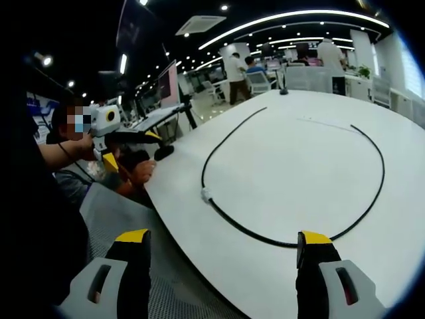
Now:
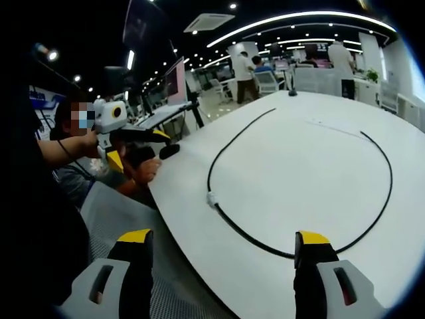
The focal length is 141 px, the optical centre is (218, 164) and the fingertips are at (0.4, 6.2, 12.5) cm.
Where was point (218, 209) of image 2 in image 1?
[213, 203]
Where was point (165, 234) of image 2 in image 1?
[163, 233]
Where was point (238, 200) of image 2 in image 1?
[231, 195]
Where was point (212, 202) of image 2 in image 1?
[206, 197]
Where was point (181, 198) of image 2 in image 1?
[177, 196]
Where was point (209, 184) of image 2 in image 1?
[203, 181]
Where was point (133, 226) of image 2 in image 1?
[131, 226]
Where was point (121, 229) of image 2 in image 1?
[119, 229]
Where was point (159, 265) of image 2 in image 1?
[157, 265]
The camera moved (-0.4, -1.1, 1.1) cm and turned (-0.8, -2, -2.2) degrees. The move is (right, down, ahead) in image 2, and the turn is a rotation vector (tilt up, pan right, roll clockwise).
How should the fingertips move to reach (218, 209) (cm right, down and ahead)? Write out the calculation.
Same point in image 1: (213, 203)
Lens distortion: small
Corrected for the turn = (213, 203) rotated by (0.8, 2, 2.2) degrees = (216, 201)
Parallax in y = 201 − 209 = -8 px, too small to triangulate
Depth ≈ 27.2 cm
Right of the camera ≈ 0.0 cm
Down from the camera ≈ 8.9 cm
From the fingertips = (right, down, depth) − fingertips = (0.0, 8.9, 27.2) − (0.4, 6.2, 12.5) = (-0.4, 2.7, 14.7) cm
Between the fingers? no
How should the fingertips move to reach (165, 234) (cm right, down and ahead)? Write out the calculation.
Same point in image 1: (163, 233)
Lens distortion: too large to triangulate
Depth ≈ 27.5 cm
Right of the camera ≈ -12.1 cm
Down from the camera ≈ 15.8 cm
From the fingertips = (right, down, depth) − fingertips = (-12.1, 15.8, 27.5) − (0.4, 6.2, 12.5) = (-12.5, 9.6, 15.0) cm
Between the fingers? no
